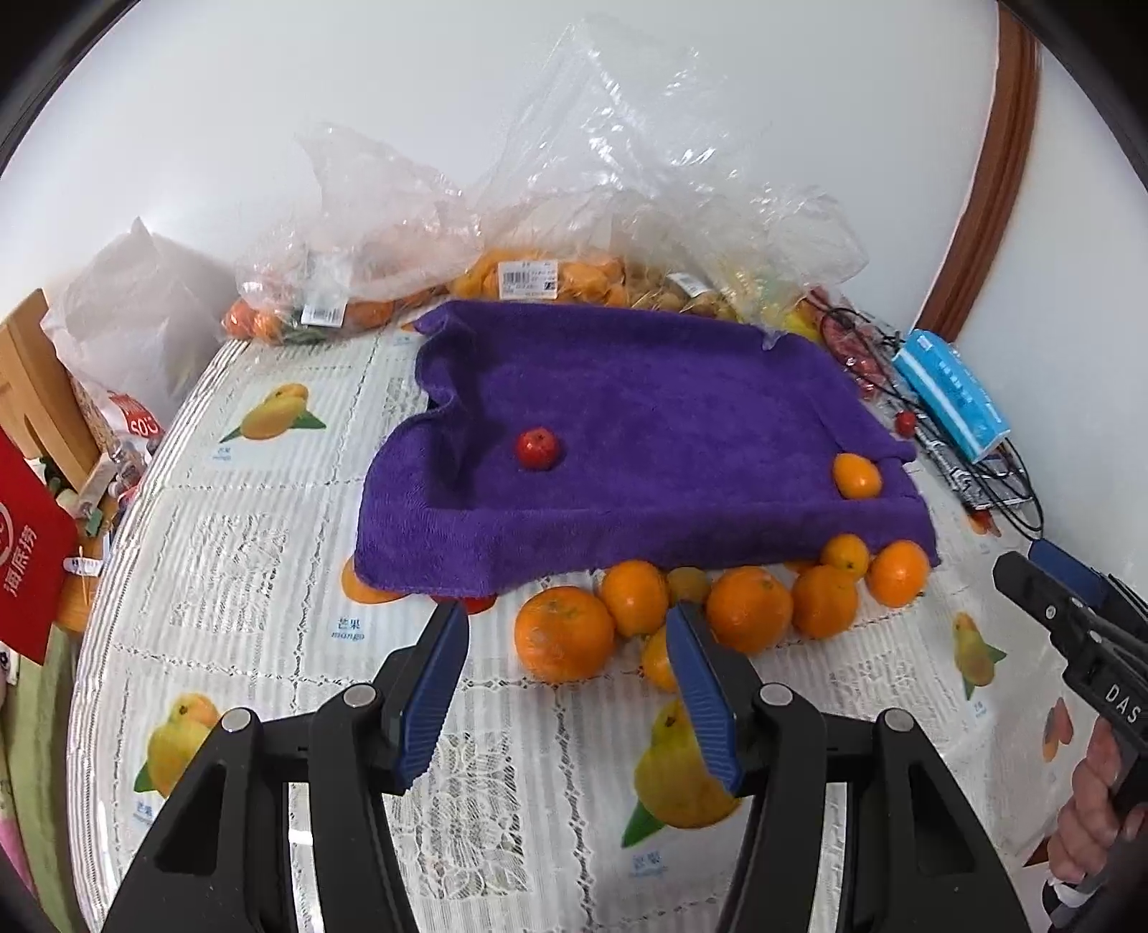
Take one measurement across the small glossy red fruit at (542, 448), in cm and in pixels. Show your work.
Actual span: about 2.7 cm
Edge pixels: (515, 448), (562, 448)
Span in the image = 562 - 515 = 47 px
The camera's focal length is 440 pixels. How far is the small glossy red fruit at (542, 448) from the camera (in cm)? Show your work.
Distance from the camera = focal length * actual span / span in the image = 440 * 2.7 / 47 = 25.3 cm
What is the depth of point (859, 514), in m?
0.226
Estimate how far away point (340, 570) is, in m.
0.205
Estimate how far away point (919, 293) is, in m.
0.488
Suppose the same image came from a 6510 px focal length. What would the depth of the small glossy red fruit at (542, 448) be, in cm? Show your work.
Distance from the camera = focal length * actual span / span in the image = 6510 * 2.7 / 47 = 374.0 cm
